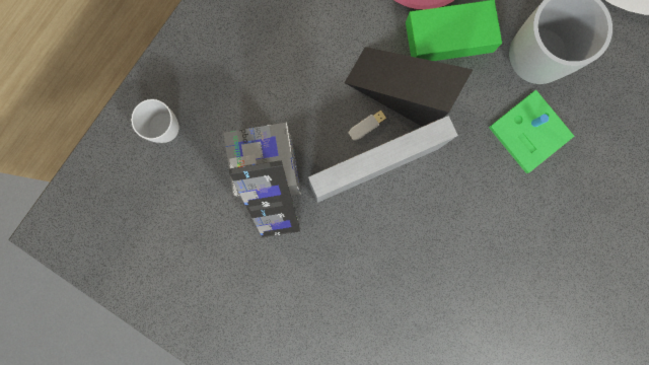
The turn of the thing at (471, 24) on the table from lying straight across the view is 9°.
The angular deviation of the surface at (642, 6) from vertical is 77°.
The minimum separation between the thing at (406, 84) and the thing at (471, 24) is 1.0 cm.
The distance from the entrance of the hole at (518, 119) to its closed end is 0.5 cm.
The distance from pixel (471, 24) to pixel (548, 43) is 11.3 cm.
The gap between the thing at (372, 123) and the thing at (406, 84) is 0.9 cm.
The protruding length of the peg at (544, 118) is 3.3 cm.
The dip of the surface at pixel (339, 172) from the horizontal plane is 0°.
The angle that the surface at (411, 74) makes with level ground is 45°.
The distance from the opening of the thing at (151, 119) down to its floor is 5.7 cm.
